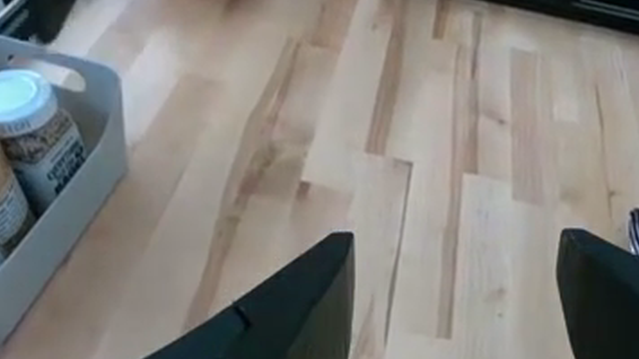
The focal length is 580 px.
Question: Looking at a transparency of this image from its reverse side, is the white-lidded jar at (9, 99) to the left or right?
Answer: right

Question: If you stood opposite the camera facing the lens, which side is the white-lidded jar on, right or left?
Answer: right

